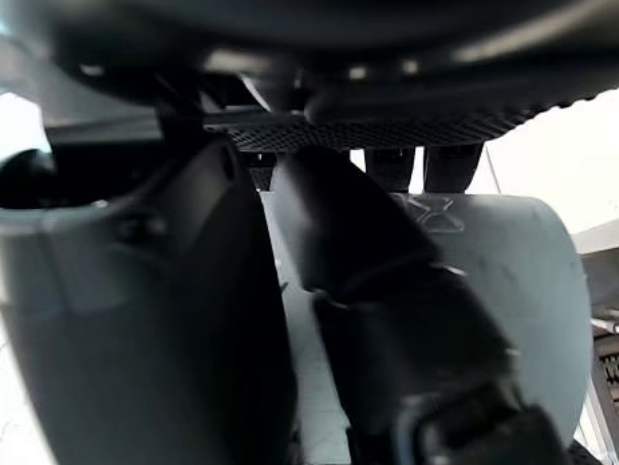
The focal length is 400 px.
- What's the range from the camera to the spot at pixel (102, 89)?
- 53 millimeters
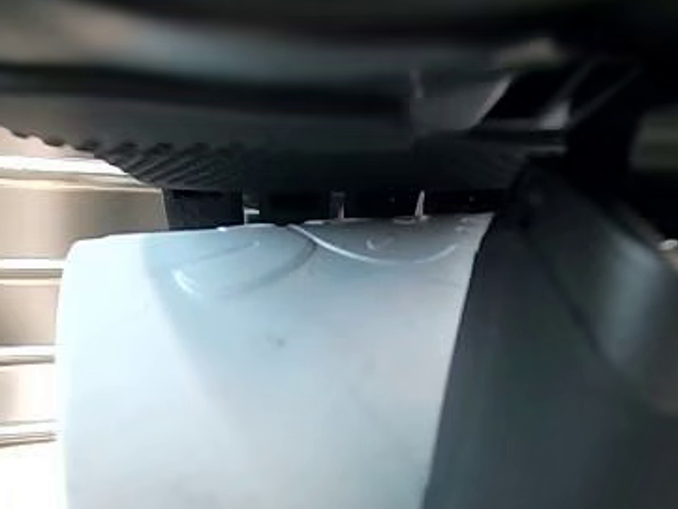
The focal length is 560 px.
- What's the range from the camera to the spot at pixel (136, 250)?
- 83 millimeters
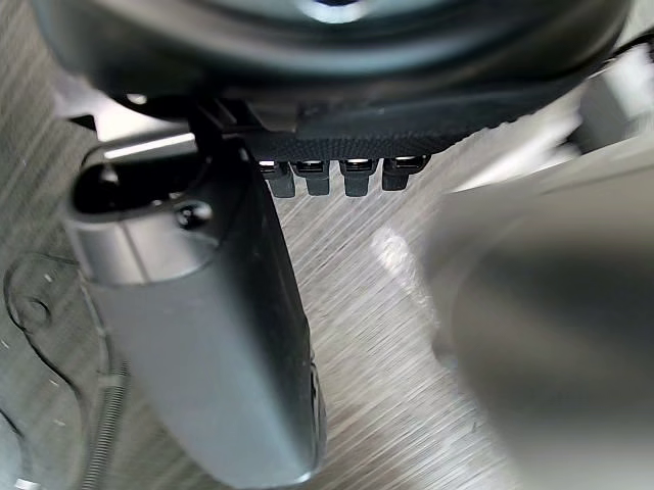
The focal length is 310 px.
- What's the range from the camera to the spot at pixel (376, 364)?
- 623 millimeters
